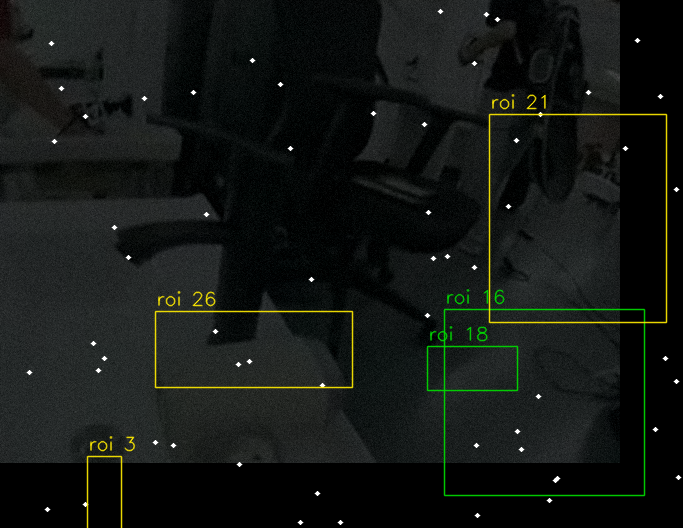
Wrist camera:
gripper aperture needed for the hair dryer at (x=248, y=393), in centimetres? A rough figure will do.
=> My estimate is 6 cm.
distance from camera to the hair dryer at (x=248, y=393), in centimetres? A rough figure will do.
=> Maybe 22 cm.
